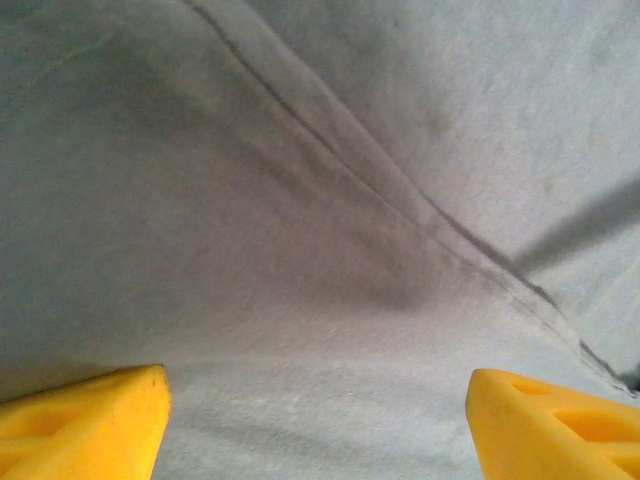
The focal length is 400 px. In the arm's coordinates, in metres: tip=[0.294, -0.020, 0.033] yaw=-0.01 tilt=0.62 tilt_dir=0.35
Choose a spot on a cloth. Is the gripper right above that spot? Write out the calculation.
Cloth: pixel (207, 222)
Where the gripper would land: (272, 346)
Gap right in the picture ≈ -0.016 m
Gap up in the picture ≈ 0.038 m
Picture right, in the arm's axes = (cos(yaw), sin(yaw)) = (cos(-0.01), sin(-0.01)) = (1.000, -0.010)
Picture up, in the arm's axes = (-sin(yaw), cos(yaw)) = (0.010, 1.000)
Move = gap right × picture right + gap up × picture up = -0.016 × (1.000, -0.010) + 0.038 × (0.010, 1.000) = (-0.016, 0.038) m
Target = tip + move = (0.294, -0.020) + (-0.016, 0.038) = (0.278, 0.018) m
Length of the move = √((-0.016)² + 0.038²) = 0.041 m
Lined up (within 0.02 m)? 0.041 ≥ 0.02, so no
